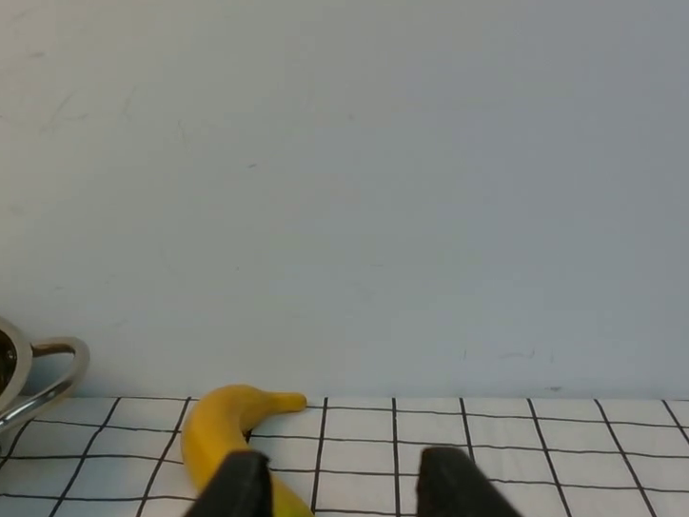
- camera-to-surface at (x=141, y=415) distance: 56.4 cm
- the surface at (x=128, y=432) depth estimate: 54.5 cm
- the surface at (x=518, y=275)-the surface at (x=218, y=438) closer to camera: the surface at (x=218, y=438)
- the surface at (x=327, y=109) range from camera: 53.9 cm
- point-to-point distance the surface at (x=327, y=109)–the surface at (x=141, y=415): 23.3 cm
